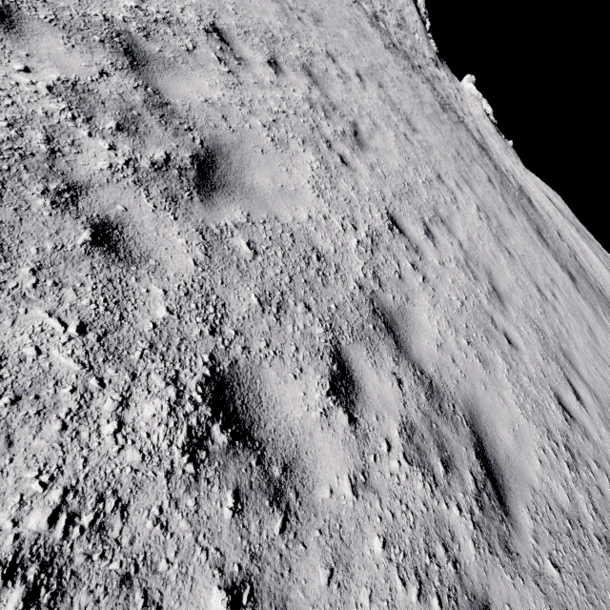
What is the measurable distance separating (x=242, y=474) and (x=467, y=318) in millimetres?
4168

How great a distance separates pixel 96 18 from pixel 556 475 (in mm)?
7540

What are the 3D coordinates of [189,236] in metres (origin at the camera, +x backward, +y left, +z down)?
(-2.42, 0.92, -0.54)

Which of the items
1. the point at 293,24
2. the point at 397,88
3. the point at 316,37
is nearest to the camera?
the point at 293,24

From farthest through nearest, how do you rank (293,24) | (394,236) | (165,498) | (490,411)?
(293,24)
(394,236)
(490,411)
(165,498)

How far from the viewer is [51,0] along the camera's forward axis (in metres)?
3.04

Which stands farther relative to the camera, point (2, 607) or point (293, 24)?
point (293, 24)

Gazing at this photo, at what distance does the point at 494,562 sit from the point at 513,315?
4.73m

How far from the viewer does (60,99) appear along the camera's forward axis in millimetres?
2426

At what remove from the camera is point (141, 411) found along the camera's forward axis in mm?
1591

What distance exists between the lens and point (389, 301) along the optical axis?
3.69 m

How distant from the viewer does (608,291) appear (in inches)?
681

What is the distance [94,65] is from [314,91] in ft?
13.9

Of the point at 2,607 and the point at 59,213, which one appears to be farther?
the point at 59,213

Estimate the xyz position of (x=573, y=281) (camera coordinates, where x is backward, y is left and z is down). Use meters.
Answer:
(-11.69, -10.28, -0.89)

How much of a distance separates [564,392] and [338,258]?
16.7 ft

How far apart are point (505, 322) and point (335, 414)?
4724 millimetres

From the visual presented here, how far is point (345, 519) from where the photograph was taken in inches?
75.5

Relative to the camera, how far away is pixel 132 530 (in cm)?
133

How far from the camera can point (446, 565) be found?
2174 mm

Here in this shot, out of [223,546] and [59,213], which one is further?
[59,213]

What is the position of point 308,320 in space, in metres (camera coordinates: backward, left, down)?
(-2.71, -0.03, 0.14)

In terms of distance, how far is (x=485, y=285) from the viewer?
5957 mm
